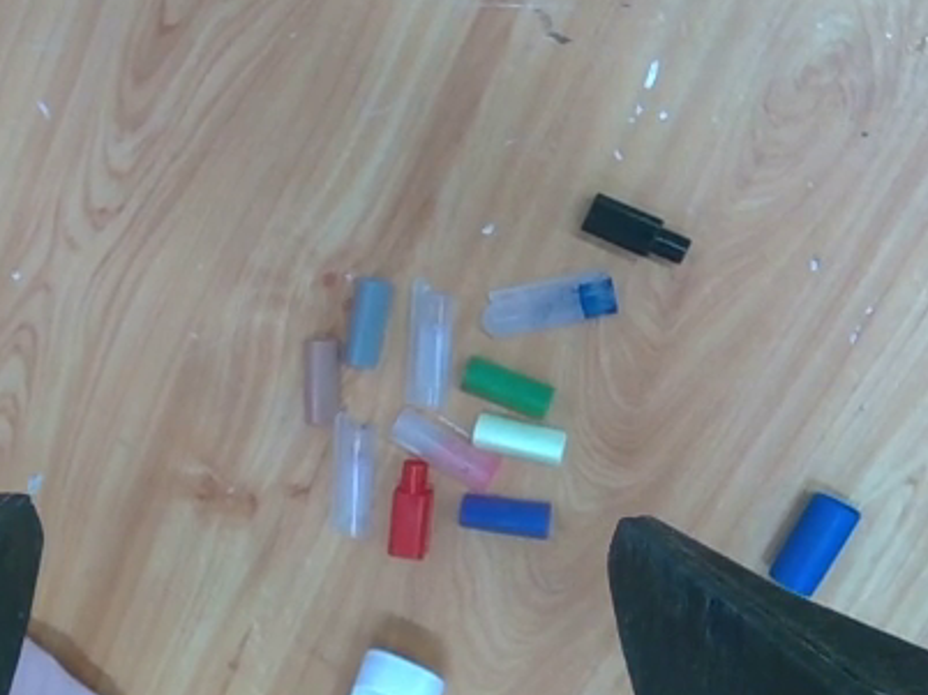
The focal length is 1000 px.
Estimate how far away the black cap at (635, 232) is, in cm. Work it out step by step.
Actual size: about 3.3 cm
Endpoints: (588, 212), (686, 253)
Apparent size = sqrt((686 - 588)^2 + (253 - 212)^2) = 106 px
Depth = focal length * actual size / apparent size = 1000 * 3.3 / 106 = 31.1 cm
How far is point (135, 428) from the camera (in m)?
0.386
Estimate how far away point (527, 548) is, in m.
0.349
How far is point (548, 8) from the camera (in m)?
0.322
